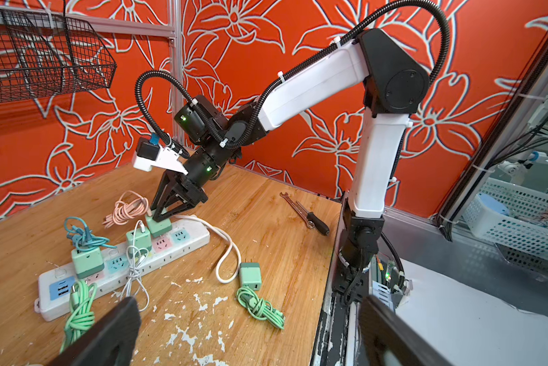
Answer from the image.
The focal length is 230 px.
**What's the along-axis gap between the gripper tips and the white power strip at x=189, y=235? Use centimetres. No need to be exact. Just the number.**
35

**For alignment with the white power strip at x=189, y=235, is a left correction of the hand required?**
yes

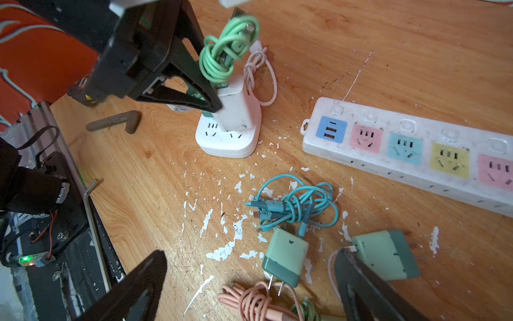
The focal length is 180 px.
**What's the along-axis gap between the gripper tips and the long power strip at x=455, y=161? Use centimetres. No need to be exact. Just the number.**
11

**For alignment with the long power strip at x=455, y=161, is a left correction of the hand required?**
no

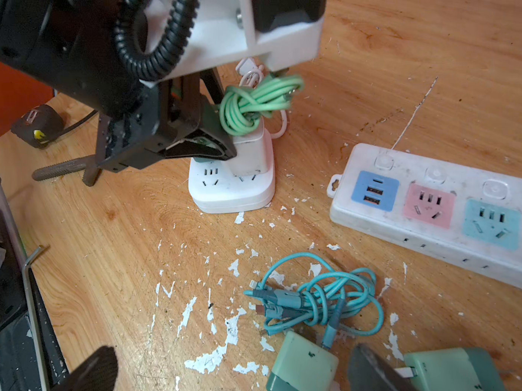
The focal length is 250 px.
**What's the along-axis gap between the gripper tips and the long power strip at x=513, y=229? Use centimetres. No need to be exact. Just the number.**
10

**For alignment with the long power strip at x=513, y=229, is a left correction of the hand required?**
no

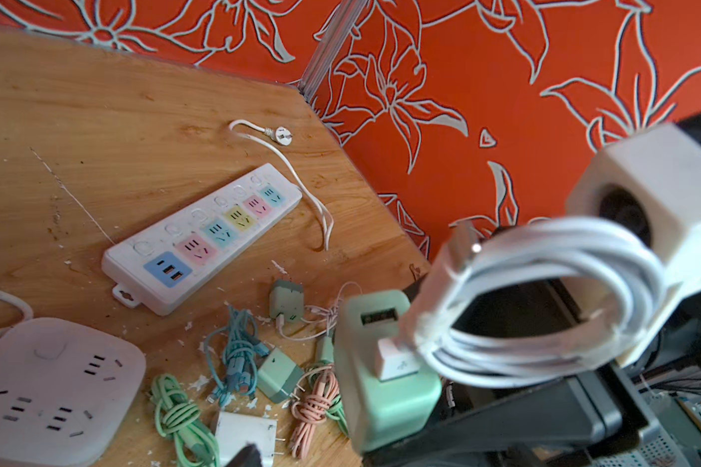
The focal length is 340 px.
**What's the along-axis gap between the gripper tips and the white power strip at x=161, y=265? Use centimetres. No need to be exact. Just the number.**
27

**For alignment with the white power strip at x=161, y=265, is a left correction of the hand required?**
yes

